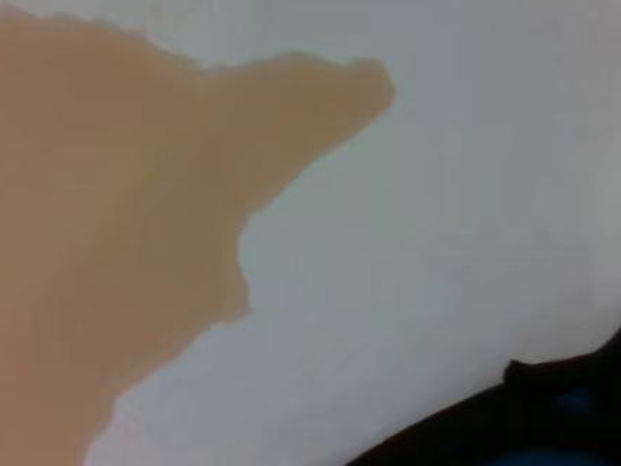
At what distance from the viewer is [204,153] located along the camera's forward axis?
0.688 feet

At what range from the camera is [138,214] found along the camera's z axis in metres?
0.205

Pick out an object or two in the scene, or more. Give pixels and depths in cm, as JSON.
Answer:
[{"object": "puddle", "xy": [37, 265], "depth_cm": 19.9}]

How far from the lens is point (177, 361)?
19.8 cm

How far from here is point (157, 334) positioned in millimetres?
199

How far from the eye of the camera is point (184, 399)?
0.196m

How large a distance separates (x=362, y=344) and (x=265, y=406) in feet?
0.087

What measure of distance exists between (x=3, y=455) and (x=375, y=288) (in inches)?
3.57

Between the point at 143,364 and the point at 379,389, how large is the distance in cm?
5.4

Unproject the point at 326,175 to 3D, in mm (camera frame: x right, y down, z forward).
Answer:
(4, -14, 212)

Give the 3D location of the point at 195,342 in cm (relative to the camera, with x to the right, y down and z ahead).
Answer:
(-2.6, 2.5, 19.9)

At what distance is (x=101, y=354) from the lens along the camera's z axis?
196 mm

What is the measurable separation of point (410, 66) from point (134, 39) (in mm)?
71

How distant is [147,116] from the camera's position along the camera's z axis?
0.210m

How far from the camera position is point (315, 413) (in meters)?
0.198
